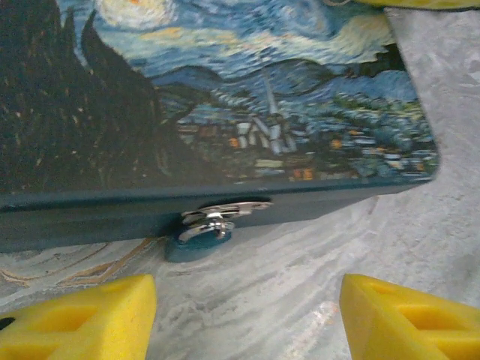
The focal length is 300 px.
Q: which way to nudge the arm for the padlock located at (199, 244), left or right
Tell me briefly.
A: Left, I think.
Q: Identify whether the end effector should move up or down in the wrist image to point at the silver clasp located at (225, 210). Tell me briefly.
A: Up, in its own frame.
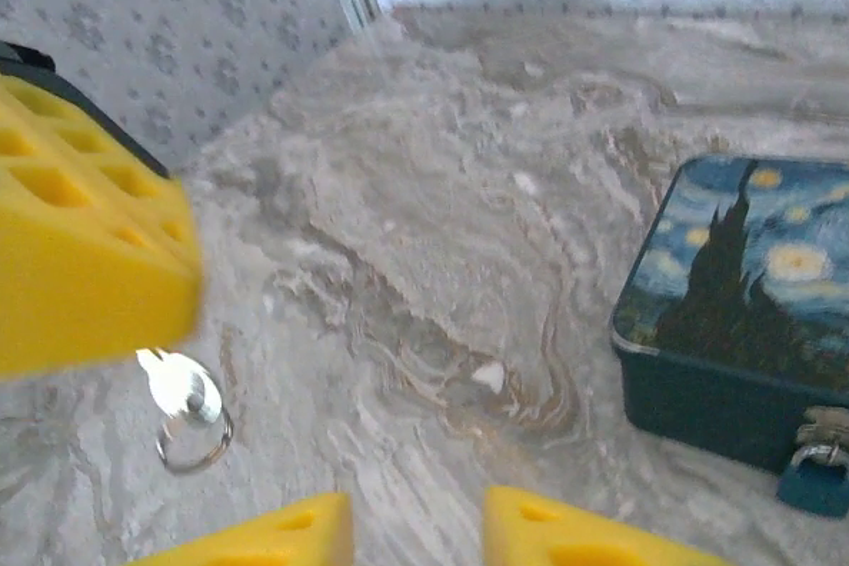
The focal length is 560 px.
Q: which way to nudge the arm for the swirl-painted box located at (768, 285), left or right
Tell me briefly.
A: Right, I think.
